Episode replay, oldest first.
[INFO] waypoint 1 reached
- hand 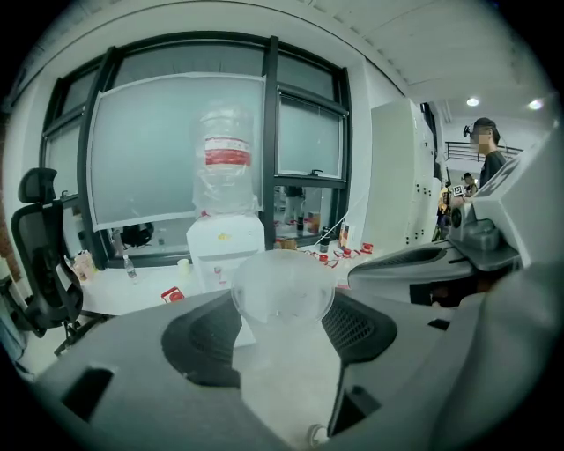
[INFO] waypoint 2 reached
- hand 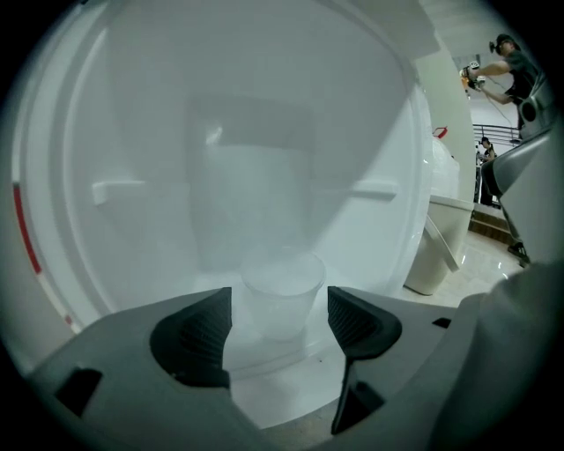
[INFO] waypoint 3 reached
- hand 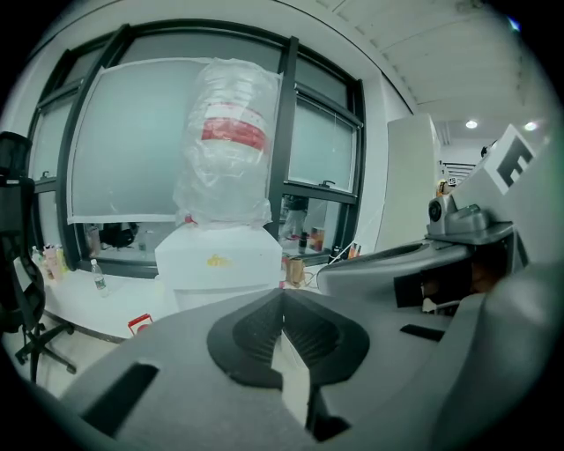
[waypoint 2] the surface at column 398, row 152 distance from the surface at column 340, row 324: 16.0 cm
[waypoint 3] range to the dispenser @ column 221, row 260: 27.1 cm
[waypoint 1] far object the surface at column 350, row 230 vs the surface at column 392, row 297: the surface at column 350, row 230
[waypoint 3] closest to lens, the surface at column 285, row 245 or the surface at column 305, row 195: the surface at column 305, row 195
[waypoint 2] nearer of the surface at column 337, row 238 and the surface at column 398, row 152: the surface at column 398, row 152
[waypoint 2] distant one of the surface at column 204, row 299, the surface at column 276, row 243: the surface at column 276, row 243
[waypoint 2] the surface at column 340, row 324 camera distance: 6.7 cm
